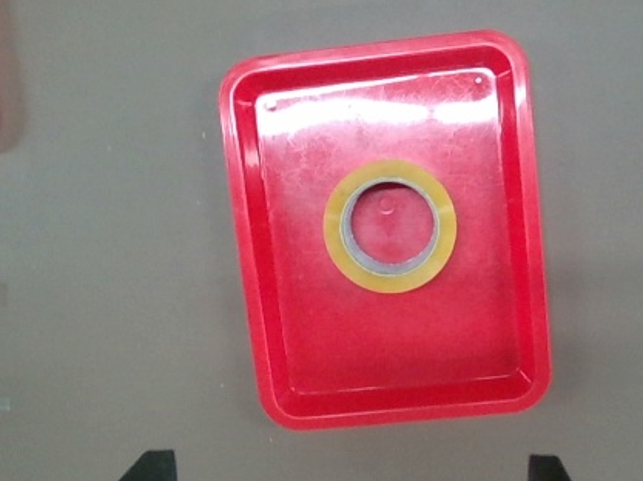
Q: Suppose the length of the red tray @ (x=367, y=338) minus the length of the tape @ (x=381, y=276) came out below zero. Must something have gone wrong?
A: yes
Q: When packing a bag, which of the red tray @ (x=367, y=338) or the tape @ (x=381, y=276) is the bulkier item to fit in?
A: the red tray
